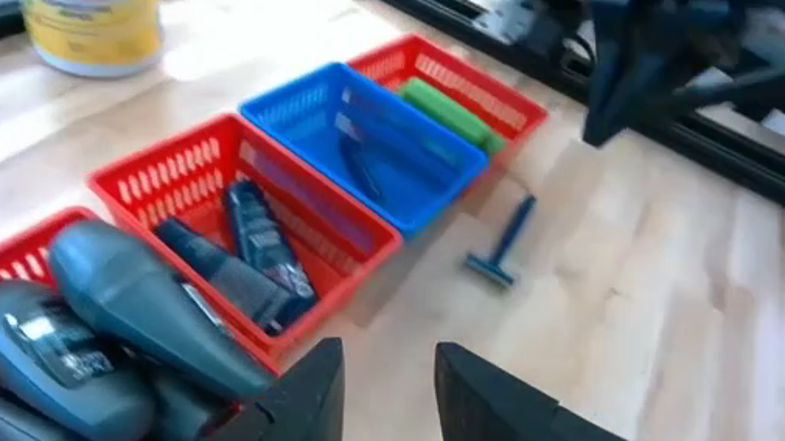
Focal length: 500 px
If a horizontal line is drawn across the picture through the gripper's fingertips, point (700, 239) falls above it.
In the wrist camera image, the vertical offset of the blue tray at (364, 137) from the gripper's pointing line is 1.9 cm up.
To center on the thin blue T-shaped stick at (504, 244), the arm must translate right.
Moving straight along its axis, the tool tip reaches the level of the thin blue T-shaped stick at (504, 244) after 30.6 cm.
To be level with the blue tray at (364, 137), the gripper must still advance 33.9 cm.
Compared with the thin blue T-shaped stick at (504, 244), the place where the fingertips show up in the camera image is lower.
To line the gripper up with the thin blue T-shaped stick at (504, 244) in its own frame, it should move 12.1 cm right and 6.5 cm down.
